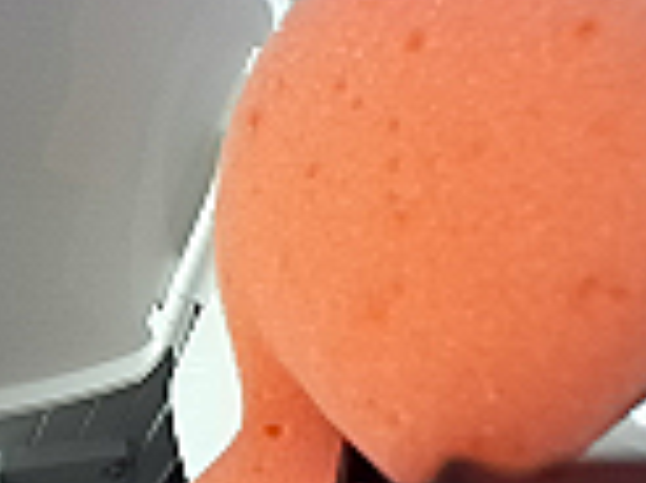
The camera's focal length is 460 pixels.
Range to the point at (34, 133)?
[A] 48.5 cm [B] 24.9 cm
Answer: B
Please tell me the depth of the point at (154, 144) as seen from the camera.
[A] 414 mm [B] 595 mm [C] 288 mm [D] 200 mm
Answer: C
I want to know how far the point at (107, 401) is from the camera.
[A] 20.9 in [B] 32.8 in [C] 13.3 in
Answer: B
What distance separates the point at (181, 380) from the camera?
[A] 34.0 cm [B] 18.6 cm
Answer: A
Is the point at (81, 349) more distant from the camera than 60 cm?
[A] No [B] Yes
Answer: A
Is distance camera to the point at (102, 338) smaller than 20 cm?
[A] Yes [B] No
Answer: B
